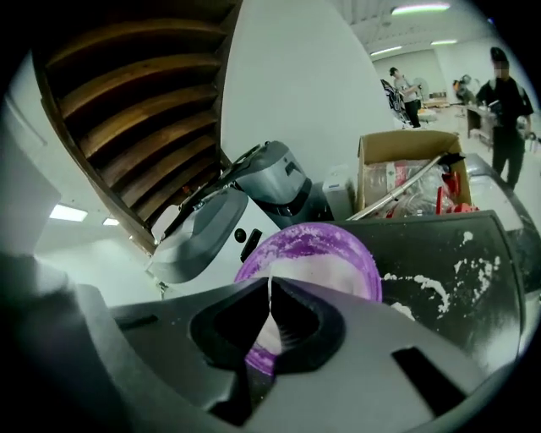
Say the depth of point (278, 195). The depth is 89.0 cm.
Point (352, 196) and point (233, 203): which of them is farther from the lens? Point (352, 196) lies farther out.
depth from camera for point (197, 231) Estimated at 35.7 cm.
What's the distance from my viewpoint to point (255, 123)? I'd estimate 109.0 cm.
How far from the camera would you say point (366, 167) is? Estimated at 60.0 cm.
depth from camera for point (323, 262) About 18.7 cm.
